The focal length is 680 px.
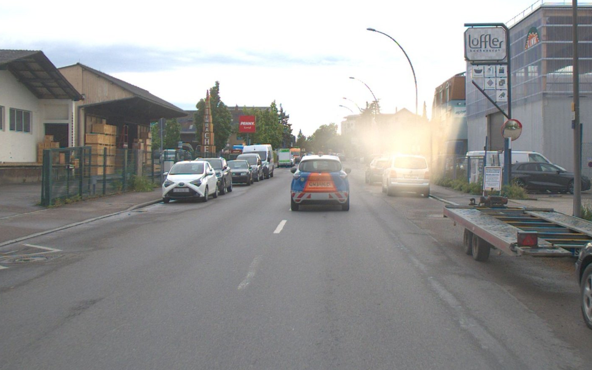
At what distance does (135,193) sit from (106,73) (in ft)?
87.1

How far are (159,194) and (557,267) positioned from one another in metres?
21.1

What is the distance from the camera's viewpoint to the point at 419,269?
31.0 feet

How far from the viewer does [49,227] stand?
650 inches

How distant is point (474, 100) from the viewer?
238 ft

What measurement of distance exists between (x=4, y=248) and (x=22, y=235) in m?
1.67

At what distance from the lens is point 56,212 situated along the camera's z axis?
767 inches

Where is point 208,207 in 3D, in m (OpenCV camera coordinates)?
(-2.77, 0.67, 21.93)

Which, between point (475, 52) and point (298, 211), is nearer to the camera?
point (298, 211)

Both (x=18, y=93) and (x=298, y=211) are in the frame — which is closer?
(x=298, y=211)

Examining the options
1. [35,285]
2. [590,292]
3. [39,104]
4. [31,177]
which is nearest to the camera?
[590,292]

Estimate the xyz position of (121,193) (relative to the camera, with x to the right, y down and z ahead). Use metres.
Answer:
(-7.00, 0.32, 27.75)

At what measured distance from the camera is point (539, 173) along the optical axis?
30929 mm

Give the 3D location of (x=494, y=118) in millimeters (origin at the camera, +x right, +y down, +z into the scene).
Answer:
(19698, -6301, 66474)

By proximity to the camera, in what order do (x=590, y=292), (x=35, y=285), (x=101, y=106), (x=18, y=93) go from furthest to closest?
(x=101, y=106) > (x=18, y=93) > (x=35, y=285) > (x=590, y=292)

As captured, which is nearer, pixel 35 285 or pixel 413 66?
pixel 35 285

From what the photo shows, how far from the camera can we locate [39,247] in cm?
1293

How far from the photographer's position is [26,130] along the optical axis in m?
41.1

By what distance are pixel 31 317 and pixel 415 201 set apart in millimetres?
18525

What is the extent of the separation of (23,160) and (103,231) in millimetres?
27801

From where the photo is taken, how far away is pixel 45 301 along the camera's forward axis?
7.83m

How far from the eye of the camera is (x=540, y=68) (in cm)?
5069

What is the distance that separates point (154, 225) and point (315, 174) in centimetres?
473
